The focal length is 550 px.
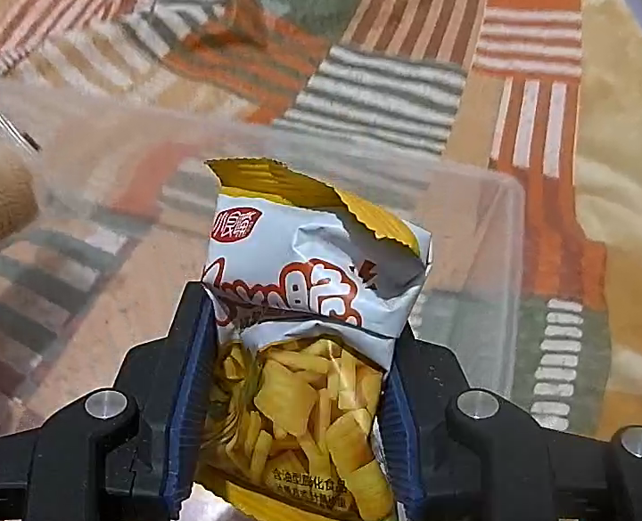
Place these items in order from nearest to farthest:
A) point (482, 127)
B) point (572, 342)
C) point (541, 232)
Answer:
1. point (572, 342)
2. point (541, 232)
3. point (482, 127)

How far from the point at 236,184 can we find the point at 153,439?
0.058 m

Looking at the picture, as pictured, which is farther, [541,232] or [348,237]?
[541,232]

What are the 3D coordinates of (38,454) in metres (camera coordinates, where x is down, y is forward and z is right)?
(0.029, 0.067, -0.038)

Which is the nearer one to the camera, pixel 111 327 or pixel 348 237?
pixel 348 237

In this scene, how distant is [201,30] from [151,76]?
0.209 feet

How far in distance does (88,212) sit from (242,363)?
0.199 m

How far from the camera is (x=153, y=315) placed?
0.233 metres

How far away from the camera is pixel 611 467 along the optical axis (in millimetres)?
70

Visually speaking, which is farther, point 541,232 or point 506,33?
point 506,33

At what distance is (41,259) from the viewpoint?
0.809ft

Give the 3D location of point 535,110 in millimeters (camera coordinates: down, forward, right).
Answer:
(-118, 421, 180)

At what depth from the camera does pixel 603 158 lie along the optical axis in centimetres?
39.0

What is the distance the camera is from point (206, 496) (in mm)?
190

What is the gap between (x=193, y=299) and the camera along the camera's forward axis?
0.107 meters

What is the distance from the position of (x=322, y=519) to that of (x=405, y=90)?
0.399m

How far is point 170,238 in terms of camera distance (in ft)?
0.850

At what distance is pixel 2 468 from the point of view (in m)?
0.067

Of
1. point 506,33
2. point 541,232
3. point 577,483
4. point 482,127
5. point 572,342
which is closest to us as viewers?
point 577,483

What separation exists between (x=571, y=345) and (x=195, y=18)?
0.394 meters

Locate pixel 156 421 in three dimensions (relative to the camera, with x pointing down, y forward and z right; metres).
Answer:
(0.025, 0.078, -0.024)

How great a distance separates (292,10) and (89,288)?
1.153 feet

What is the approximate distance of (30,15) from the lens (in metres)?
0.496
